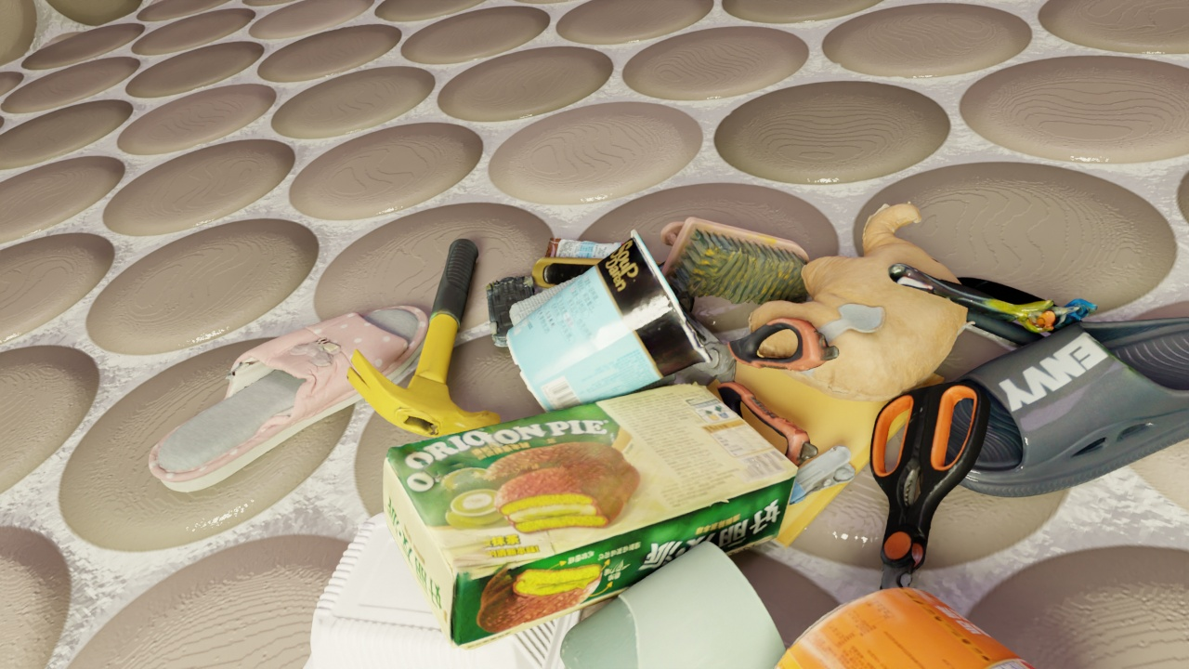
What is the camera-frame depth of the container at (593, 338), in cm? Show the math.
Opposite edges: (558, 286), (625, 394)
True span across the line of sight ≈ 10.7 cm
Span in pixels = √((625 − 558)² + (394 − 286)²) = 127 px
Focal length ≈ 850 px
Distance from the camera = focal length × true span ÷ span in pixels = 850 × 10.7 ÷ 127 = 71.6 cm
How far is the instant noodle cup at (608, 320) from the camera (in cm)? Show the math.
Opposite edges: (522, 380), (675, 293)
True span across the line of sight ≈ 12.7 cm
Span in pixels = √((675 − 522)² + (380 − 293)²) = 176 px
Distance from the camera = focal length × true span ÷ span in pixels = 850 × 12.7 ÷ 176 = 61.3 cm
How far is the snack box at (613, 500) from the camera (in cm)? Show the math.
Opposite edges: (408, 566), (773, 446)
True span across the line of sight ≈ 24.1 cm
Span in pixels = √((773 − 408)² + (566 − 446)²) = 384 px
Distance from the camera = focal length × true span ÷ span in pixels = 850 × 24.1 ÷ 384 = 53.3 cm
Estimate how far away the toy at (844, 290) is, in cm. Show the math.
Opposite edges: (781, 375), (934, 258)
True span across the line of sight ≈ 15.3 cm
Span in pixels = √((934 − 781)² + (375 − 258)²) = 193 px
Distance from the camera = focal length × true span ÷ span in pixels = 850 × 15.3 ÷ 193 = 67.4 cm
